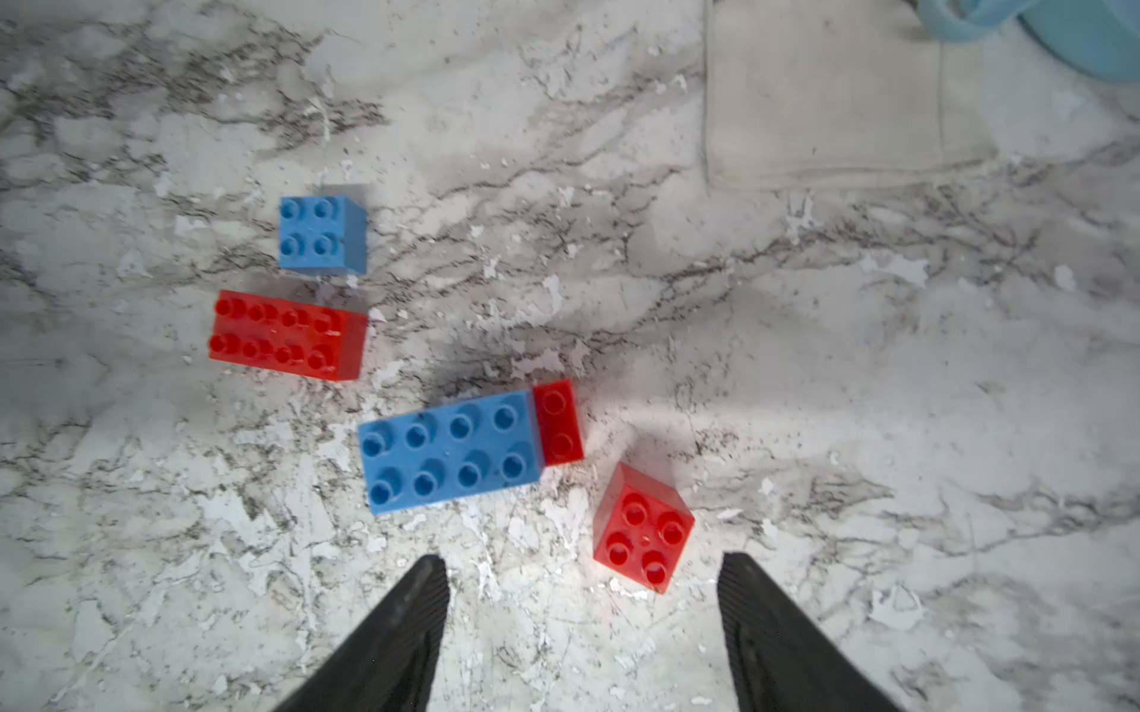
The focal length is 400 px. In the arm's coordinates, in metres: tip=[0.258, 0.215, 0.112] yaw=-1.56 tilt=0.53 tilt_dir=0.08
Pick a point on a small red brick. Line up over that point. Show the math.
Small red brick: pixel (640, 526)
Going straight down, the gripper lands at: (583, 476)
Error right in the picture ≈ 0.023 m
Error up in the picture ≈ -0.008 m
Picture right, in the arm's axes = (cos(yaw), sin(yaw)) = (cos(-1.56), sin(-1.56)) = (0.011, -1.000)
Picture up, in the arm's axes = (-sin(yaw), cos(yaw)) = (1.000, 0.011)
Move = error right * picture right + error up * picture up = 0.023 * (0.011, -1.000) + (-0.008) * (1.000, 0.011) = (-0.008, -0.023) m
Target = tip + move = (0.258, 0.215) + (-0.008, -0.023) = (0.250, 0.192) m
Length of the move = sqrt((-0.008)^2 + (-0.023)^2) = 0.024 m
Already lined up (within 0.02 m)? 0.024 >= 0.02, so no
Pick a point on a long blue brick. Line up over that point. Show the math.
Long blue brick: pixel (450, 450)
Going straight down, the gripper lands at: (583, 476)
Error right in the picture ≈ -0.048 m
Error up in the picture ≈ 0.021 m
Picture right, in the arm's axes = (cos(yaw), sin(yaw)) = (cos(-1.56), sin(-1.56)) = (0.011, -1.000)
Picture up, in the arm's axes = (-sin(yaw), cos(yaw)) = (1.000, 0.011)
Move = error right * picture right + error up * picture up = -0.048 * (0.011, -1.000) + 0.021 * (1.000, 0.011) = (0.020, 0.048) m
Target = tip + move = (0.258, 0.215) + (0.020, 0.048) = (0.278, 0.263) m
Length of the move = sqrt(0.020^2 + 0.048^2) = 0.052 m
Already lined up (within 0.02 m)? 0.052 >= 0.02, so no
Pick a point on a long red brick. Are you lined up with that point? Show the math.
Long red brick: pixel (284, 337)
Going straight down, the gripper lands at: (583, 476)
Error right in the picture ≈ -0.143 m
Error up in the picture ≈ 0.063 m
Picture right, in the arm's axes = (cos(yaw), sin(yaw)) = (cos(-1.56), sin(-1.56)) = (0.011, -1.000)
Picture up, in the arm's axes = (-sin(yaw), cos(yaw)) = (1.000, 0.011)
Move = error right * picture right + error up * picture up = -0.143 * (0.011, -1.000) + 0.063 * (1.000, 0.011) = (0.061, 0.144) m
Target = tip + move = (0.258, 0.215) + (0.061, 0.144) = (0.319, 0.359) m
Length of the move = sqrt(0.061^2 + 0.144^2) = 0.156 m
Lined up (within 0.02 m)? 0.156 >= 0.02, so no
